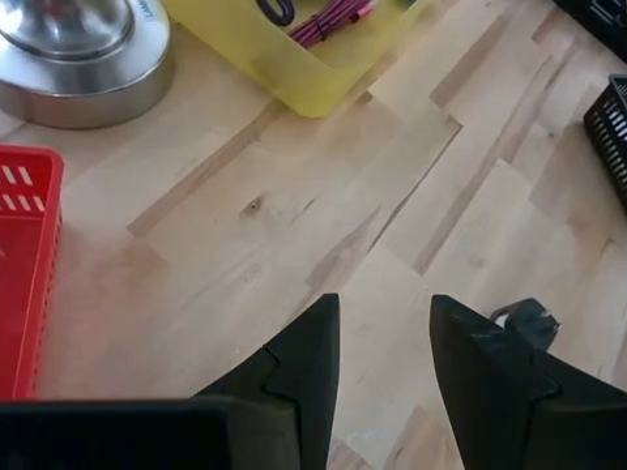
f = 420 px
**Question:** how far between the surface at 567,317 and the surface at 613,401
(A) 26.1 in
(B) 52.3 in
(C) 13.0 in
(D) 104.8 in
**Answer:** C

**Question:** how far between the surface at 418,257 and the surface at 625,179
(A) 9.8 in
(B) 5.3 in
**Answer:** A

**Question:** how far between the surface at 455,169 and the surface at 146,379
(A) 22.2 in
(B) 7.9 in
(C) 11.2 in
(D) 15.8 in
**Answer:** C

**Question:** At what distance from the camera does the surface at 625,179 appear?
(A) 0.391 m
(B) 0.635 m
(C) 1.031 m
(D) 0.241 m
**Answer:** A

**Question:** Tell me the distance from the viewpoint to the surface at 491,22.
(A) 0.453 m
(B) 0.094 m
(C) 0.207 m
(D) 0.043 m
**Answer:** A

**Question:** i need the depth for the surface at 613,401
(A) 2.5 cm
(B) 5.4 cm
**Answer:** B

